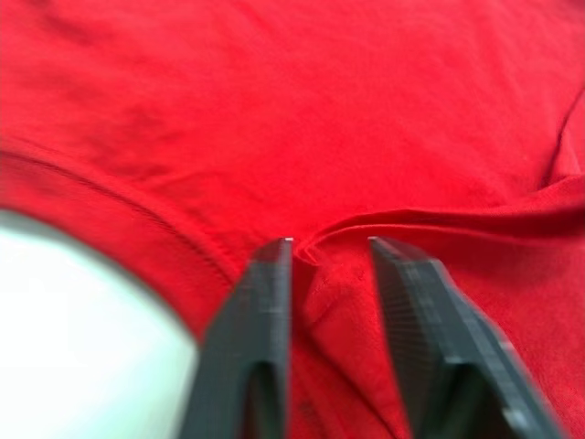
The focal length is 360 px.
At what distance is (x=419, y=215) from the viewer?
0.13 meters

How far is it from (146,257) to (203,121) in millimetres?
54

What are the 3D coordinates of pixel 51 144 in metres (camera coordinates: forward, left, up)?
(0.113, 0.077, 0.023)

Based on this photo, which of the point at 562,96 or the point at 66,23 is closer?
the point at 66,23

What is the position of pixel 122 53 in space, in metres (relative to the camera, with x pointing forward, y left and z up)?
(0.133, 0.063, 0.061)

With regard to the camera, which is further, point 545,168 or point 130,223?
point 545,168

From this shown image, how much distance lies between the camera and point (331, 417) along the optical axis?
9.9cm

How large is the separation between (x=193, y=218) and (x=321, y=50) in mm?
101

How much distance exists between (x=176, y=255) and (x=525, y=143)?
16.7cm

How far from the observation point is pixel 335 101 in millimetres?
153

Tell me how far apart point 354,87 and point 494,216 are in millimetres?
80

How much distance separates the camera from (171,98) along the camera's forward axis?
0.13 m

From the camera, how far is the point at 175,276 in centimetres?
10.5

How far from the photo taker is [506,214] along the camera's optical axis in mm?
134

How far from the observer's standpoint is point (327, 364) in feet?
0.34

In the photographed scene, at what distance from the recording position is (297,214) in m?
0.12

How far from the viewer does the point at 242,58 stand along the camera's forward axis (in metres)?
0.15

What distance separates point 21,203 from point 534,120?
0.22 meters

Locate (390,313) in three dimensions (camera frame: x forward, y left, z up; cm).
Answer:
(8.0, -2.2, -2.1)

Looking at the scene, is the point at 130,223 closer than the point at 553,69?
Yes

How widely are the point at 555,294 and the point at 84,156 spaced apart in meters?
0.17
